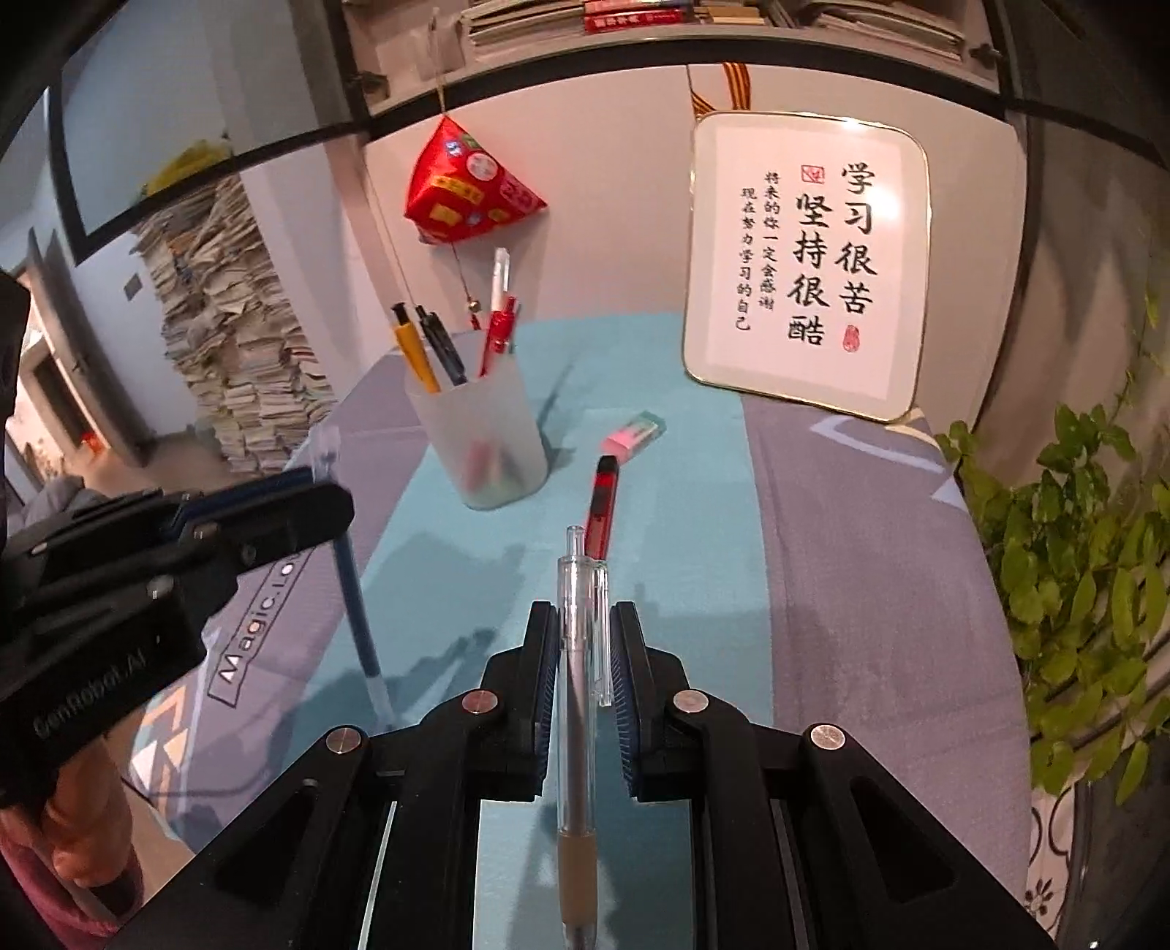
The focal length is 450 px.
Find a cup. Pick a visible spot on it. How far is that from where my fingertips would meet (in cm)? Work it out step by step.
Where the fingertips would meet: pixel (585, 623), depth: about 12.9 cm
Cup: pixel (481, 430), depth: about 25.2 cm
Ahead = object depth - fingertip depth = 25.2 - 12.9 = 12.3 cm
Right of the fingertips: about -5.9 cm
Down from the fingertips: about -7.6 cm
Straight-line distance = sqrt(ahead^2 + right^2 + down^2) = sqrt(12.3^2 + (-5.9)^2 + (-7.6)^2) = 15.6 cm
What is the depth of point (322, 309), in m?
0.691
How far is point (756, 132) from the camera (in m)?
0.244
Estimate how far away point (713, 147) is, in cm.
26.7
